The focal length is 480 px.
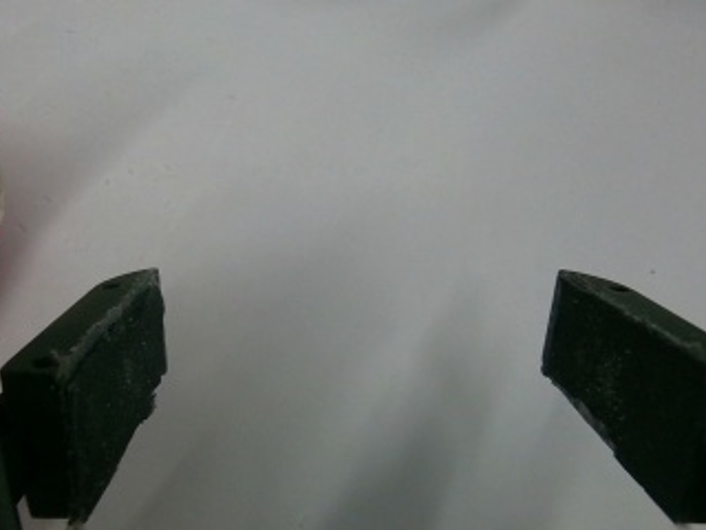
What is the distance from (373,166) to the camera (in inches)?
7.13

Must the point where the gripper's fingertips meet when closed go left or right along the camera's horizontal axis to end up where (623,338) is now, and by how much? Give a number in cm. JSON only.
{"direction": "right", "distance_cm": 4.4}

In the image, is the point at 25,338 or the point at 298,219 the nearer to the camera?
the point at 25,338

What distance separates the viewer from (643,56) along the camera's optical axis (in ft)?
0.799

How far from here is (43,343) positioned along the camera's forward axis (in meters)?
0.065

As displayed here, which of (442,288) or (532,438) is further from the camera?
(442,288)

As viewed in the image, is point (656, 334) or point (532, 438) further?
point (532, 438)

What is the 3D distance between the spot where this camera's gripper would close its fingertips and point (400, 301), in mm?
39

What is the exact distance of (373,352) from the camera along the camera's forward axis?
0.140 meters

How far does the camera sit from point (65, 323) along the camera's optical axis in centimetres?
7.1

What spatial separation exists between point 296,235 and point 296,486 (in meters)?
0.077

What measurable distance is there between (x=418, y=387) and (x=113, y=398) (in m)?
0.085

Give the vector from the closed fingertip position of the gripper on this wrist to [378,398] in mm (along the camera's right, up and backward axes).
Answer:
(7, -29, -18)

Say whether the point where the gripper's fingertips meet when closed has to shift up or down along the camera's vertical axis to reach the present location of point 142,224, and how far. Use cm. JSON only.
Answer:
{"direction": "up", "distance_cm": 2.1}

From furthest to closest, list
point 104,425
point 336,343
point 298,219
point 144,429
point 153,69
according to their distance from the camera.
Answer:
point 153,69 → point 298,219 → point 336,343 → point 144,429 → point 104,425

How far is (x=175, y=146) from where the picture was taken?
6.95 inches

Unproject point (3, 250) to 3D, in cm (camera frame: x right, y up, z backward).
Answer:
(-11.2, 0.5, -14.3)

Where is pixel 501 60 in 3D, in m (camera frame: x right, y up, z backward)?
(0.069, 0.095, -0.229)

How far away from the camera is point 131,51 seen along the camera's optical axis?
207mm

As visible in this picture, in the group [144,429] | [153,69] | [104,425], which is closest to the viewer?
[104,425]

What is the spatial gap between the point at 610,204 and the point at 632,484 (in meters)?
0.098

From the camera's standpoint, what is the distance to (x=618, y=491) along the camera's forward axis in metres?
0.128

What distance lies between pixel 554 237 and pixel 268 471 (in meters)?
0.122

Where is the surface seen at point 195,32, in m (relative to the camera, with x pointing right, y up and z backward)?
(-0.075, 0.110, -0.220)

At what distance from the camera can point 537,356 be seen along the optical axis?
0.146 m

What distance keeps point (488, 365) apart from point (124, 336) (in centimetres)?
10.2

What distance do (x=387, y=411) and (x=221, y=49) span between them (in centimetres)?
17.5
